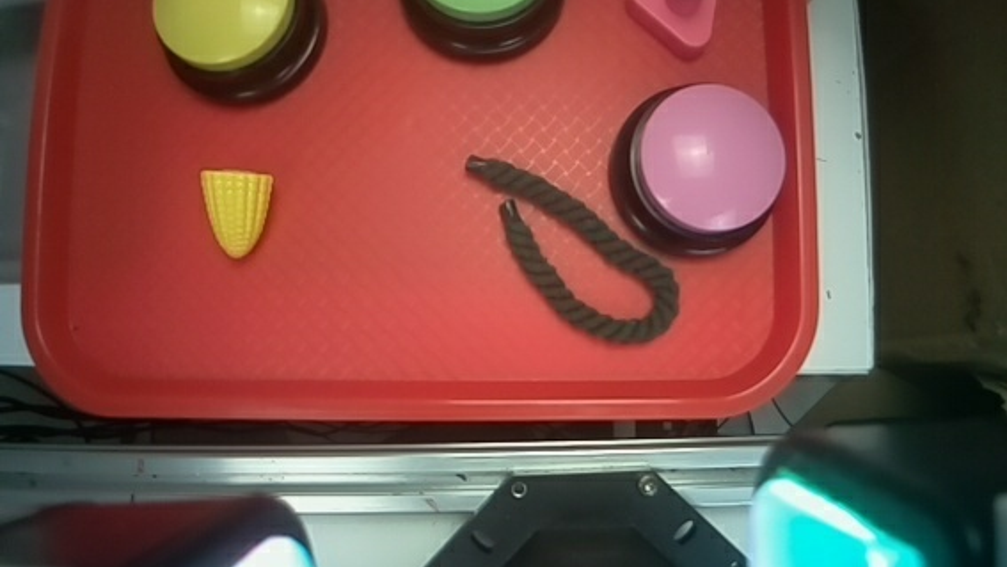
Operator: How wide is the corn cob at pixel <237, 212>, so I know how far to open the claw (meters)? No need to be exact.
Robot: 0.03
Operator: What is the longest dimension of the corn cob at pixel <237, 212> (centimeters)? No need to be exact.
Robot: 4
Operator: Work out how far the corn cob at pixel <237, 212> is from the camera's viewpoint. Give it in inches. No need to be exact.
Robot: 11
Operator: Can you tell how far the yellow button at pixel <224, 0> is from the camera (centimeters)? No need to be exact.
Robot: 27
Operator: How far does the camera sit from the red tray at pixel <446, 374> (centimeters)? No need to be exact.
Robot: 30
